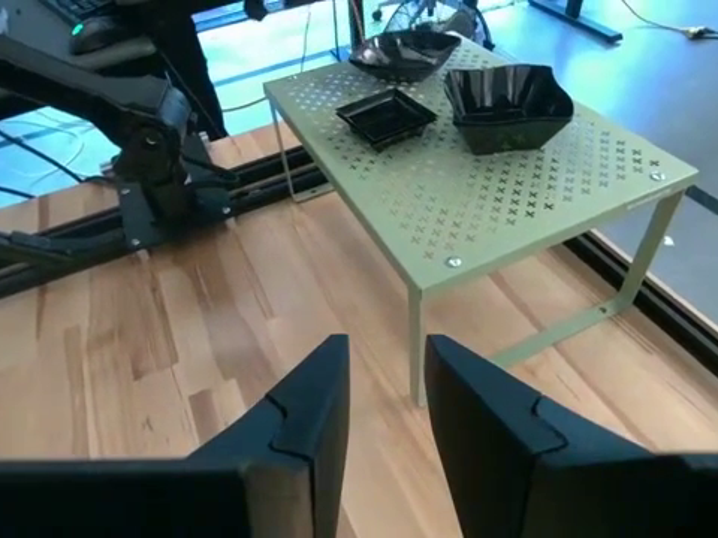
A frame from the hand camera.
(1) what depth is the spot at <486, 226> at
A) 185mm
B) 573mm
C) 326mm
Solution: C
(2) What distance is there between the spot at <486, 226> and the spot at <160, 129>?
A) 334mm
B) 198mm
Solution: A
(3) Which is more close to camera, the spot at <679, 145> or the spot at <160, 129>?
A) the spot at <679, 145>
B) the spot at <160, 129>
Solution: B
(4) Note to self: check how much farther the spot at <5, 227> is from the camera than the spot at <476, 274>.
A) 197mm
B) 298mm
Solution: B
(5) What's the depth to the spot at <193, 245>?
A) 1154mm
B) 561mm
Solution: B
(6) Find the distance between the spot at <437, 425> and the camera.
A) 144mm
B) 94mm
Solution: B
